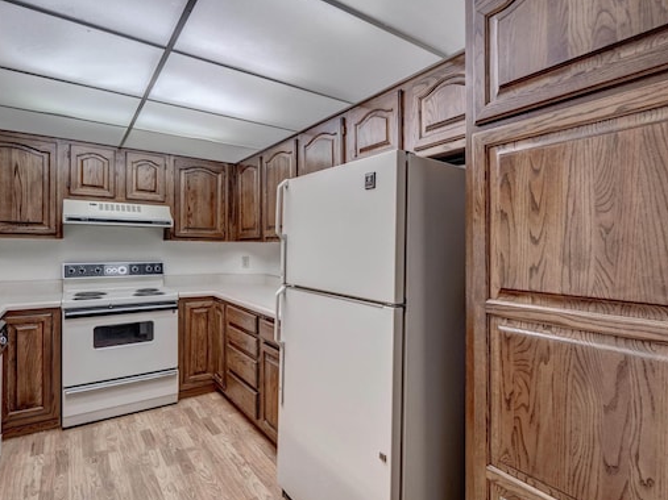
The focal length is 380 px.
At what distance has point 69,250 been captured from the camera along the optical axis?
123 inches

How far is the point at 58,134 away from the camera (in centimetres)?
279

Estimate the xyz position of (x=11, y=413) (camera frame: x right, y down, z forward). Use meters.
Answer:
(-2.10, 1.07, 2.44)

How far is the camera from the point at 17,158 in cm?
273

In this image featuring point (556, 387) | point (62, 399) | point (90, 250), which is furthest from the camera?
point (90, 250)

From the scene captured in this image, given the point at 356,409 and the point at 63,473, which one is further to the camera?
the point at 63,473

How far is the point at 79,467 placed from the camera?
218 centimetres

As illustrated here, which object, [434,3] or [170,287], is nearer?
[434,3]

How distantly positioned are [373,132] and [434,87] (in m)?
0.44

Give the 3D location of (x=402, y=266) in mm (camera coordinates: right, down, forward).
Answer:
(226, 55, 1269)

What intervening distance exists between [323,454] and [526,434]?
857mm

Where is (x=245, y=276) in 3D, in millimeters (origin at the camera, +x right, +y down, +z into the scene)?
(-917, 281, 3937)

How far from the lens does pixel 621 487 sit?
0.85 meters

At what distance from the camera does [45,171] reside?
2831 millimetres

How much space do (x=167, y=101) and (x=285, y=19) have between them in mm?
1099

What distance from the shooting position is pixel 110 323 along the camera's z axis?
2.75 m

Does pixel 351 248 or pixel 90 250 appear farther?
pixel 90 250

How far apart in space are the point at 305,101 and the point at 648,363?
6.27 ft

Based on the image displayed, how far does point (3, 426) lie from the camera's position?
2.43m

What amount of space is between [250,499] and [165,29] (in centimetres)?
219

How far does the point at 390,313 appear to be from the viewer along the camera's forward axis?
127cm

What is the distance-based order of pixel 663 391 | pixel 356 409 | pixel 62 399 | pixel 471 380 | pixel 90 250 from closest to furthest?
pixel 663 391 < pixel 471 380 < pixel 356 409 < pixel 62 399 < pixel 90 250

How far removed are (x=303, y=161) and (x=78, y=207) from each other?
1774mm
